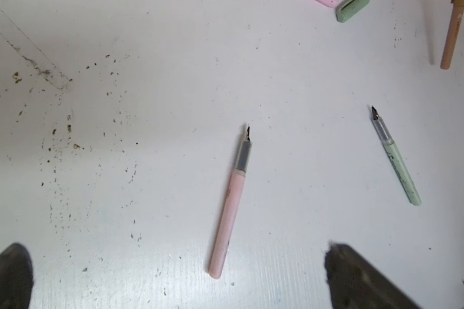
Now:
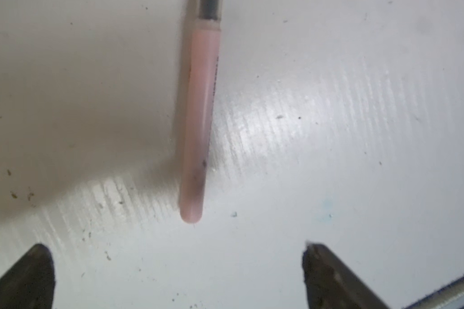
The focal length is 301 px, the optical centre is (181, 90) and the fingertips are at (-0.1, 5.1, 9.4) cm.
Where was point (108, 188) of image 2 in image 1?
[176, 247]
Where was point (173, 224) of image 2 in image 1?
[203, 279]
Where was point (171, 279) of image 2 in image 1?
out of view
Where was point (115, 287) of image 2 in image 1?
out of view
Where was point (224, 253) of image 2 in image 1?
out of view
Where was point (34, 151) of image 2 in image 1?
[149, 213]
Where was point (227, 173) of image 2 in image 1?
[234, 255]
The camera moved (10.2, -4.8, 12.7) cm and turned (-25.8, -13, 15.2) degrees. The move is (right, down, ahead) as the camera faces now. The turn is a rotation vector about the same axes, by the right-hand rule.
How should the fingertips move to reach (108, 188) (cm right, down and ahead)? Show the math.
Match in image 1: (176, 247)
Lens distortion: small
Corrected for the turn = (176, 247) rotated by (25.8, 13, -15.2) degrees = (263, 90)
Parallax in x = 263 - 108 = 155 px
Pixels from centre = 263 - 181 = 82 px
Depth = (focal length * move right - pixels from centre * move ahead) / parallax = (301 * 10.2 - 82 * 12.7) / 155 = (3070.2 - 1041.4) / 155 = 2028.8 / 155 = 13.1 cm
Right of the camera ≈ -3.2 cm
Down from the camera ≈ 4.0 cm
From the fingertips = (right, down, depth) - fingertips = (-3.2, 4.0, 13.1) - (-0.1, 5.1, 9.4) = (-3.1, -1.1, 3.7) cm
Would the fingertips close on that exact spot? no
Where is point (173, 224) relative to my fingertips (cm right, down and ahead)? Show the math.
Match in image 1: (203, 279)
Lens distortion: small
Corrected for the turn = (203, 279) rotated by (25.8, 13, -15.2) degrees = (294, 110)
Parallax in x = 294 - 173 = 121 px
Pixels from centre = 294 - 181 = 113 px
Depth = (focal length * move right - pixels from centre * move ahead) / parallax = (301 * 10.2 - 113 * 12.7) / 121 = (3070.2 - 1435.1) / 121 = 1635.1 / 121 = 13.5 cm
Right of the camera ≈ -0.3 cm
Down from the camera ≈ 5.6 cm
From the fingertips = (right, down, depth) - fingertips = (-0.3, 5.6, 13.5) - (-0.1, 5.1, 9.4) = (-0.2, 0.5, 4.1) cm
Would the fingertips close on that exact spot? no
